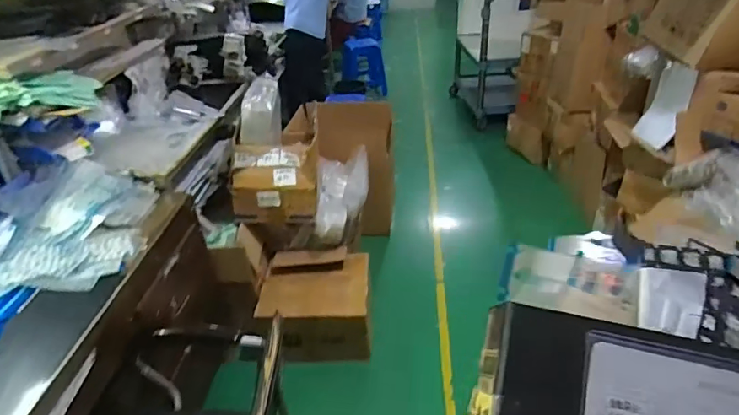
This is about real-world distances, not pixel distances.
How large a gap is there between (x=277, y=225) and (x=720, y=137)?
5.154 feet

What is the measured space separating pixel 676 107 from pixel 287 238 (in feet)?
5.16

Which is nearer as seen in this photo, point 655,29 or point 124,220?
point 124,220

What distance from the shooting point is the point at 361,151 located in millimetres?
2203

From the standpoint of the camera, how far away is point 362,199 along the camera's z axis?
207.6cm

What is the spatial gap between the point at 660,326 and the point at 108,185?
143.9 centimetres

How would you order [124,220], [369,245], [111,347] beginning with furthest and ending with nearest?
1. [369,245]
2. [124,220]
3. [111,347]

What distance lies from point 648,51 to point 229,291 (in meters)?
1.84

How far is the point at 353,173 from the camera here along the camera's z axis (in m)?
2.15

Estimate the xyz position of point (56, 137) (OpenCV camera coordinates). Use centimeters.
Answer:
(-94.9, -21.1, 146.7)

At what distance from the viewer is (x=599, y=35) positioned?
2486 millimetres

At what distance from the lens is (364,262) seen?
1.98 metres

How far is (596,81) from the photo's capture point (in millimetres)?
2560

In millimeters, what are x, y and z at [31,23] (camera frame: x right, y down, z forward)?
(-1152, -628, 1647)

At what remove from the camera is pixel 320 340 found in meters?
1.85

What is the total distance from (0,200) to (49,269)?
11.69 inches

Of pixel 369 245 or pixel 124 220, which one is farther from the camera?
pixel 369 245

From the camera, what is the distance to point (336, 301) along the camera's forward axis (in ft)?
5.81

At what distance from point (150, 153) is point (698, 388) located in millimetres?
1664

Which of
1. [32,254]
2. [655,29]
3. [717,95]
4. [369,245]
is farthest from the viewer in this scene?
[369,245]

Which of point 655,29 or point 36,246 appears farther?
point 655,29

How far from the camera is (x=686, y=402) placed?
0.34 m

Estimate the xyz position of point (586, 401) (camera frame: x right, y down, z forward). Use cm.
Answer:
(15.5, 13.8, 34.4)
